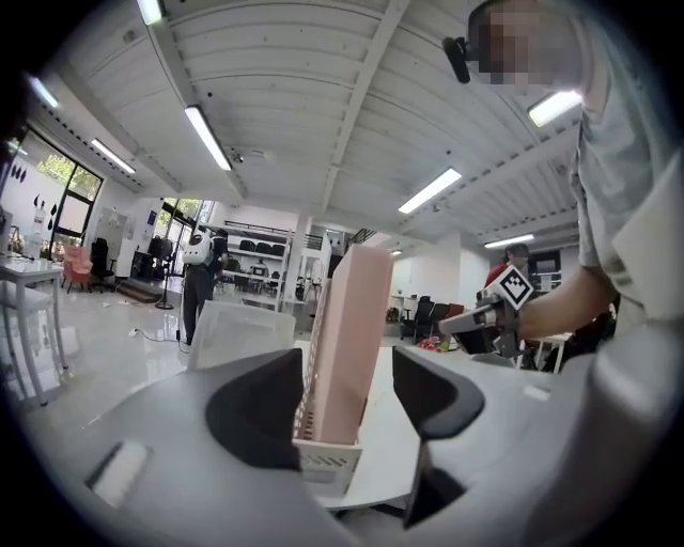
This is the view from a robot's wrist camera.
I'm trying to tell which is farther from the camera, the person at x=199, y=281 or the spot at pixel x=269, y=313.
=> Of the person at x=199, y=281 and the spot at pixel x=269, y=313, the more distant from the viewpoint is the person at x=199, y=281.
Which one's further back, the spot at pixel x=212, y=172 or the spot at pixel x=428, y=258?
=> Of the spot at pixel x=212, y=172 and the spot at pixel x=428, y=258, the more distant from the viewpoint is the spot at pixel x=428, y=258.
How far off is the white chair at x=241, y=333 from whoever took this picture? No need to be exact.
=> The distance from the camera to the white chair at x=241, y=333 is 0.6 meters.
